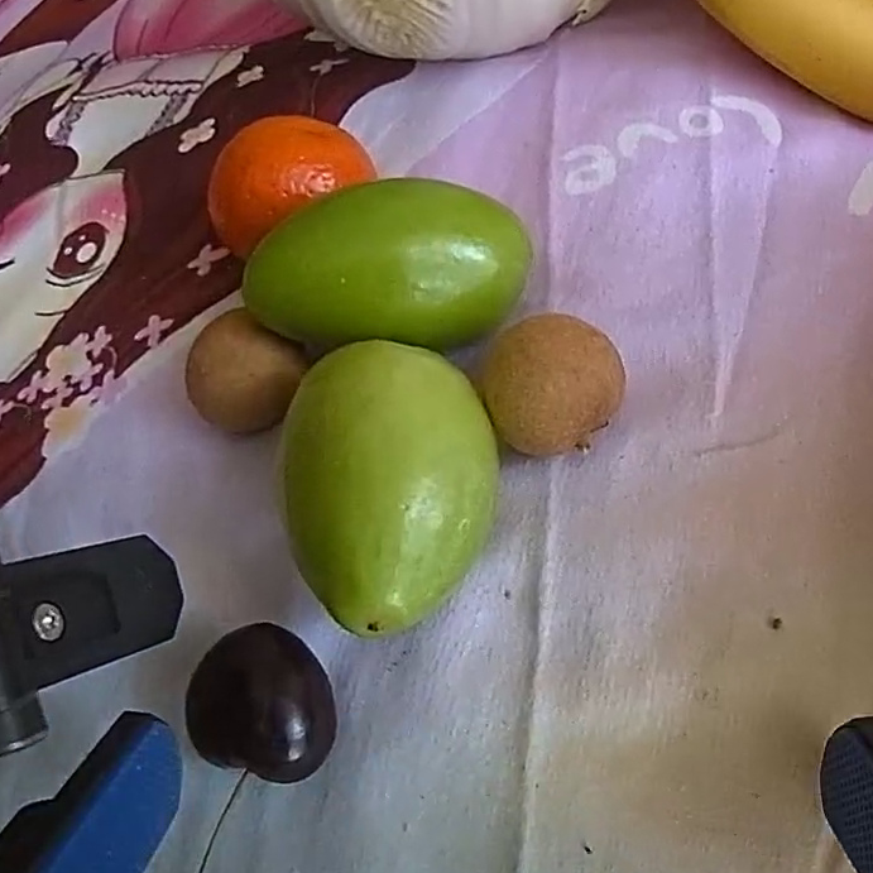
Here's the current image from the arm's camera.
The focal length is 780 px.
Query: Someone behind the camera is looking at the green fruit seen at (392, 464). Which way should they turn their head to see the dark cherry seen at (259, 698), right or left?
Result: left
Query: Which direction word would mislead someone about where the dark cherry seen at (259, 698) is relative to the green fruit seen at (392, 464), right or left?
Result: right
Query: With pixel x increasing to the right, is the big orange seen at (279, 162)'s x-coordinate minus the image centre's x positive or negative?
Result: negative
